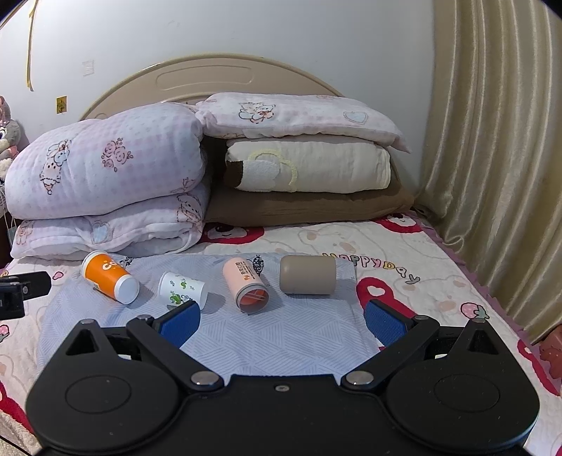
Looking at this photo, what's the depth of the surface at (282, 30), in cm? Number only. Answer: 80.2
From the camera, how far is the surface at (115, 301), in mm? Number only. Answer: 449
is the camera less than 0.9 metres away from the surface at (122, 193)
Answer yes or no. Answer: Yes
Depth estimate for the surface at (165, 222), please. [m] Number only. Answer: 0.573
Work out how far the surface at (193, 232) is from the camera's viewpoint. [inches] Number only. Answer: 24.4
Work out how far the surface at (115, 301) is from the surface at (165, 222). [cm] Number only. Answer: 21.8
